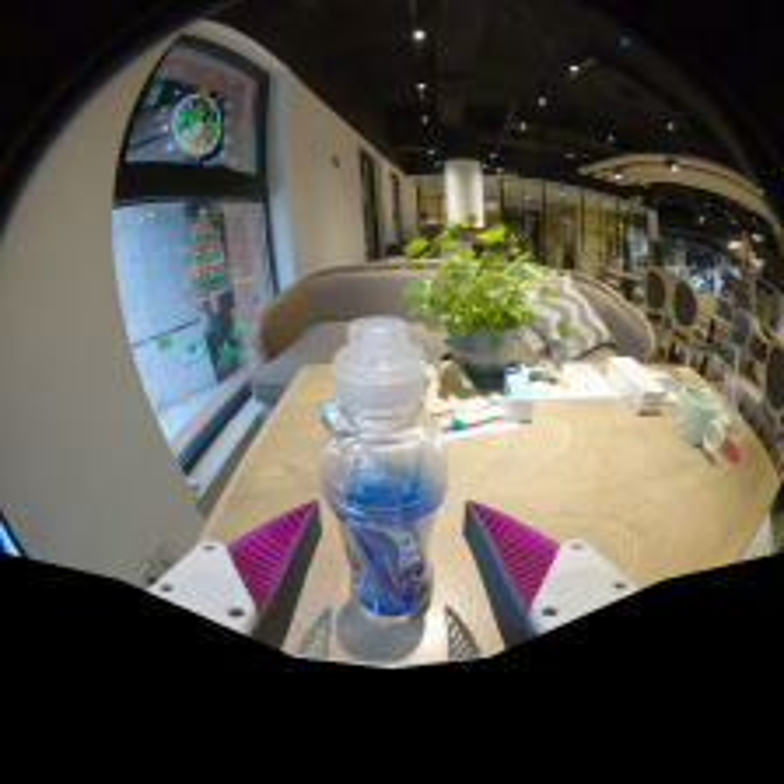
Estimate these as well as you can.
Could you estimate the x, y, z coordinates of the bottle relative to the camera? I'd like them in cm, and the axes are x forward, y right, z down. [13.6, -0.5, 3.2]
